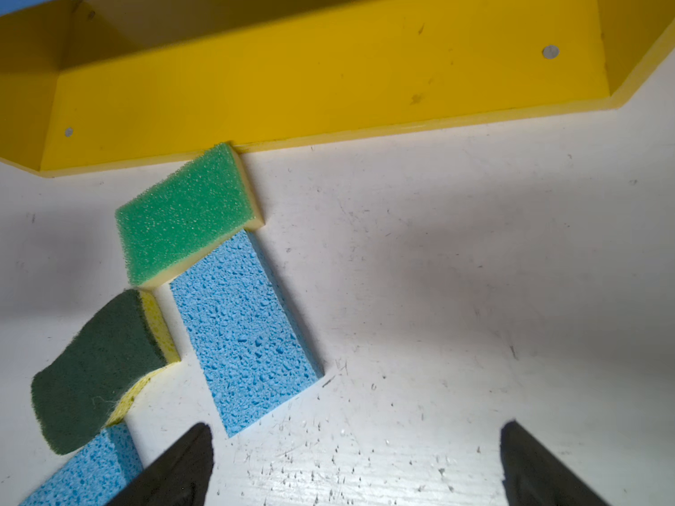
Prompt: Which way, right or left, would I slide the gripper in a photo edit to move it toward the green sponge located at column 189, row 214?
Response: Left.

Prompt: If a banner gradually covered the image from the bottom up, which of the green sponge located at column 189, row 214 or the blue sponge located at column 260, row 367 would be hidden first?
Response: The blue sponge.

